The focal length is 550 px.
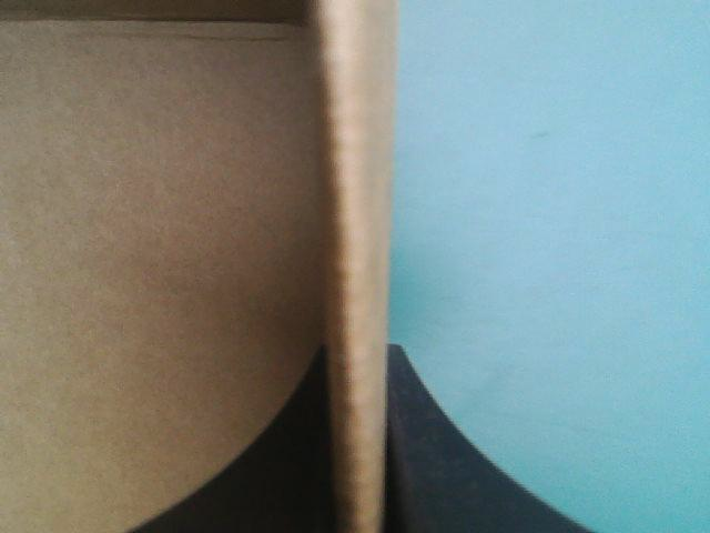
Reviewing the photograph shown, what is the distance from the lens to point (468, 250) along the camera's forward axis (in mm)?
206

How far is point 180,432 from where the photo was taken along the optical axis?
0.17m

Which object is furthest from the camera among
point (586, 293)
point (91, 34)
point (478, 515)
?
point (586, 293)

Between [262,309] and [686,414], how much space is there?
17.2 centimetres

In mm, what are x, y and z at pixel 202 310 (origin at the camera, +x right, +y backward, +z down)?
(-44, -160, 20)

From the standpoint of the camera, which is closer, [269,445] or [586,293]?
[269,445]

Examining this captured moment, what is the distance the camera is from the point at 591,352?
8.34 inches

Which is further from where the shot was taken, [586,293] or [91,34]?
[586,293]

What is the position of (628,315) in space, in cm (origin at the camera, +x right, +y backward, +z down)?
(10.5, -21.1, 2.9)

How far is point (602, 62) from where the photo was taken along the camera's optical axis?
0.658ft

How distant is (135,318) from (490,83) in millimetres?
144

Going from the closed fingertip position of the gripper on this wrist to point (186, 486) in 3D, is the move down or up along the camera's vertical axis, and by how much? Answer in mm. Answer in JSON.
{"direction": "down", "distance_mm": 44}

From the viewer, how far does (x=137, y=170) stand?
0.510ft

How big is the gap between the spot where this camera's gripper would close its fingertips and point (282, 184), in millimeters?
62

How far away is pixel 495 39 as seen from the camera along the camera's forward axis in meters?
0.20

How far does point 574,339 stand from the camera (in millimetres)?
211

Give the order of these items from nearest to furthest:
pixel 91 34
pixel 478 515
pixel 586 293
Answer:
pixel 478 515 → pixel 91 34 → pixel 586 293

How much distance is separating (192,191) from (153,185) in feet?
0.04

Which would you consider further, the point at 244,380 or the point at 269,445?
the point at 244,380

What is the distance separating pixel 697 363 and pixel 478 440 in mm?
89

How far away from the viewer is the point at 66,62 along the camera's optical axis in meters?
0.15

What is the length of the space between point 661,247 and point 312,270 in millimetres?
138

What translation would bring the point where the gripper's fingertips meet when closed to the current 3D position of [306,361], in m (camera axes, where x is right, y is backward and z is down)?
(-0.015, -0.041, 0.004)

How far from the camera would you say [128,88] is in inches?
6.06

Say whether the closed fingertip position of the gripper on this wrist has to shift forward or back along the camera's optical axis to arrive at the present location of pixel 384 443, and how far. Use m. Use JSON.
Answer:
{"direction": "back", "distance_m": 0.037}

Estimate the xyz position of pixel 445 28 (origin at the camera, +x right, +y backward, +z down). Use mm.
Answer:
(33, -197, -76)
